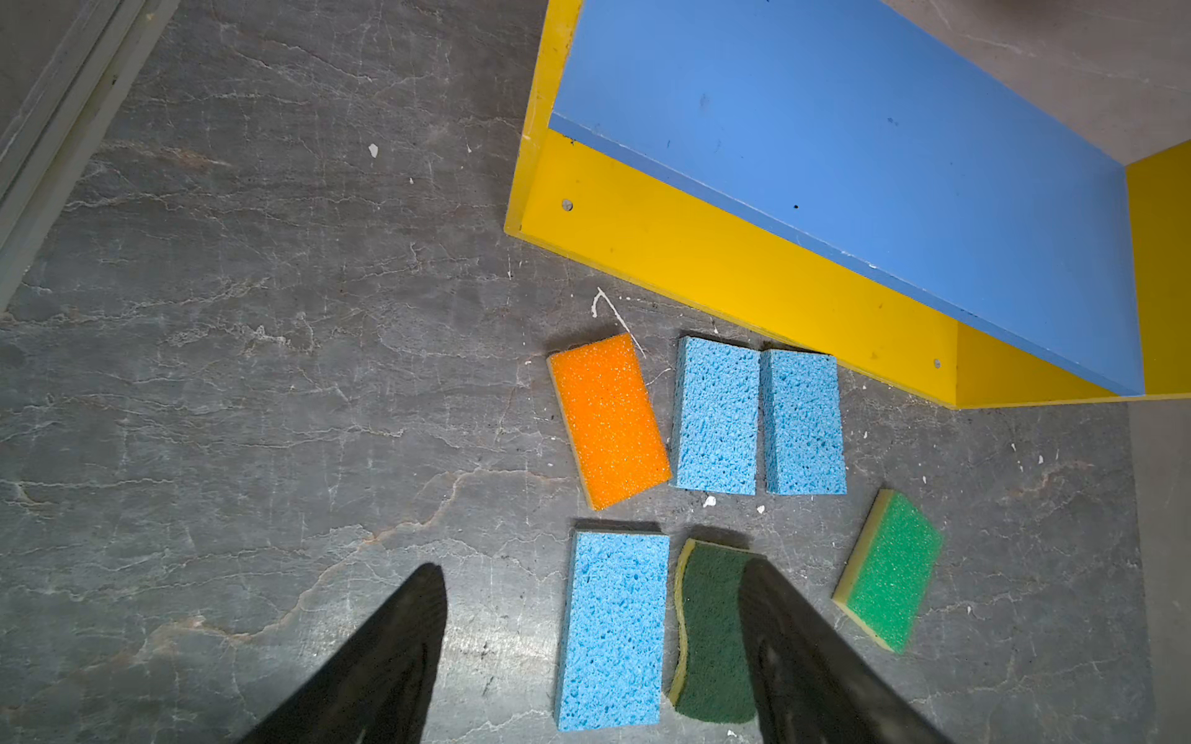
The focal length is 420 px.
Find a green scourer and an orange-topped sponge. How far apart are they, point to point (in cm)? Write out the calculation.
Green scourer: pixel (887, 575), depth ≈ 37.4 cm
Orange-topped sponge: pixel (610, 420), depth ≈ 32.1 cm
Gap in the image plane ≈ 28.7 cm
Depth gap = 37.4 - 32.1 = 5.3 cm
Total distance = √(gap in the image plane² + depth gap²) = √(28.7² + 5.3²) = 29.2 cm
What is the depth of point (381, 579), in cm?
27.8
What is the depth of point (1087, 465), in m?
0.52
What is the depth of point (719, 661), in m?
0.31
